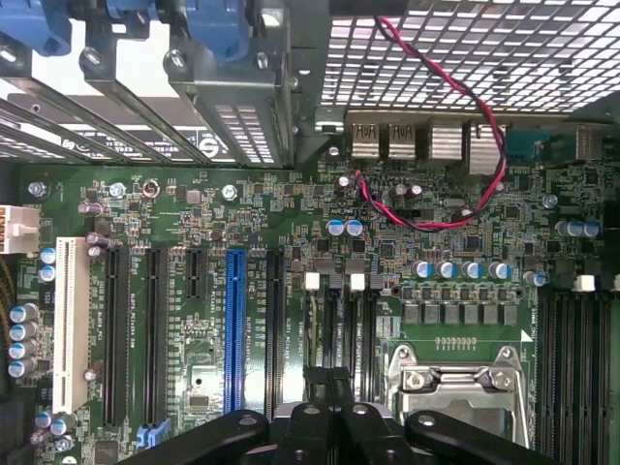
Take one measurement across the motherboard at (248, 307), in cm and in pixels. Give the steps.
Physical span ≈ 26.3 cm
Edges: (39, 316), (536, 295)
Span in the image = √((536 − 39)² + (316 − 295)²) = 497 px
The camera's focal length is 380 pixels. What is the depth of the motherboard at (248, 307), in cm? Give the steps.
Distance = focal length × physical span / span in the image = 380 × 26.3 / 497 = 20.1 cm
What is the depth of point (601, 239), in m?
0.205
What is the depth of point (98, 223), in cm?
19.8
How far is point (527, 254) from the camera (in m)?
0.203
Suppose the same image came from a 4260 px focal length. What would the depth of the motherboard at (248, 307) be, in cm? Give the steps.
Distance = focal length × physical span / span in the image = 4260 × 26.3 / 497 = 225.4 cm
